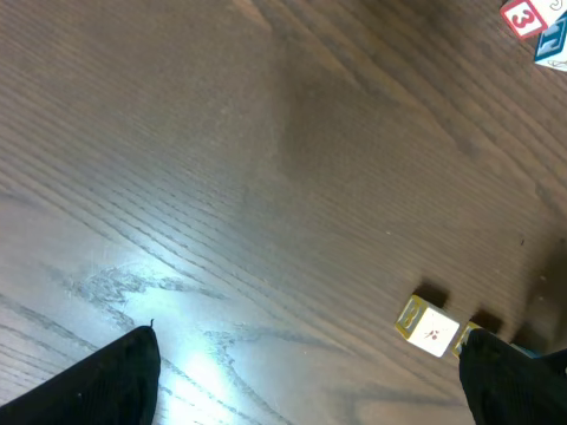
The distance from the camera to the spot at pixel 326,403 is 0.304 m.
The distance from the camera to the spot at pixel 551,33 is 0.268 m.
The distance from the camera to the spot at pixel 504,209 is 0.297 m.
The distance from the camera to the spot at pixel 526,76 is 0.286 m.
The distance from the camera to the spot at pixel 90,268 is 0.276 m.
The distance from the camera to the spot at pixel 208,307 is 0.286 m.
